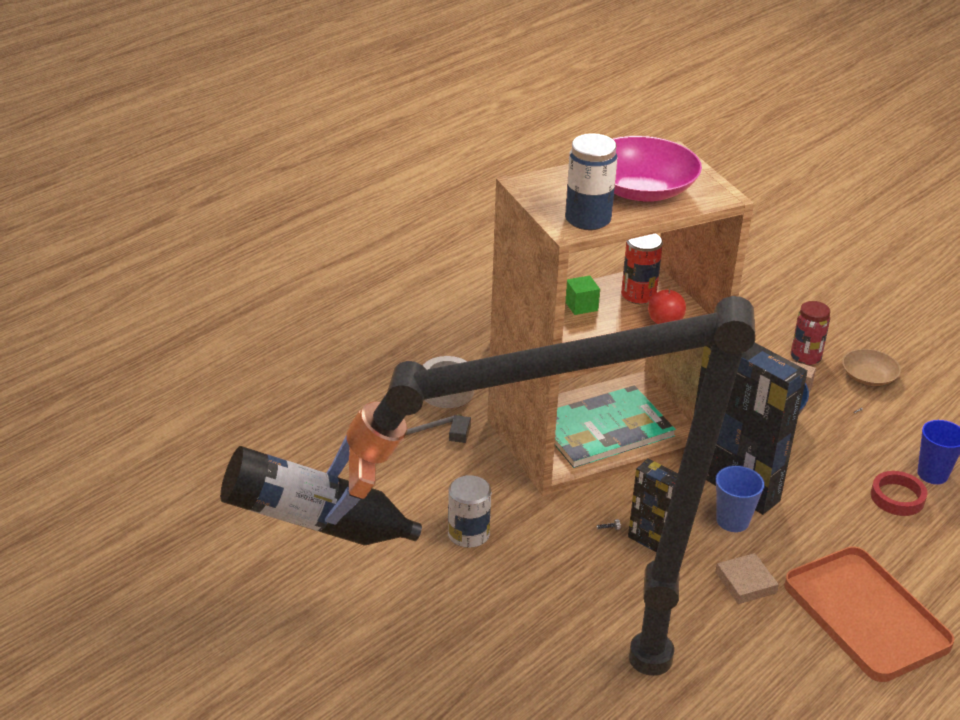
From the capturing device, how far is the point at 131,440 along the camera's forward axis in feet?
8.578

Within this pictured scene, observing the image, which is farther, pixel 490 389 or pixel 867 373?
pixel 867 373

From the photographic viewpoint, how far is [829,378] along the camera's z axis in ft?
9.278

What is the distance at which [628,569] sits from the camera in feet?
7.780

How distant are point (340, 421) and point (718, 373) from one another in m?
1.033

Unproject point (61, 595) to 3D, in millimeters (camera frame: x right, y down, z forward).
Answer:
(-698, 393, 2290)

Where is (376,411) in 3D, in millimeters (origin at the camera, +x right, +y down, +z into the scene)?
(-149, 74, 1970)

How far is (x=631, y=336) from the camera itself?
1.833 meters

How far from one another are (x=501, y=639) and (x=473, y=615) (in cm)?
6.9

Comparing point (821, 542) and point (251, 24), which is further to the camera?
point (251, 24)

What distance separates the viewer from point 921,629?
2.272 m

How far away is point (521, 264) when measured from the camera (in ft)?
7.738

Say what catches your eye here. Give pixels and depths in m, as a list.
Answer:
- book (608,426): 2.630 m
- box (746,578): 2.329 m

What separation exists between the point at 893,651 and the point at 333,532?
3.056 feet

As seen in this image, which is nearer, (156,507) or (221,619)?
(221,619)

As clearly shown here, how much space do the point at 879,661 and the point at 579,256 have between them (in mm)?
1280

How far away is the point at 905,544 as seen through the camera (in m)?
2.438

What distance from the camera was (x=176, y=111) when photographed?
372.7 centimetres
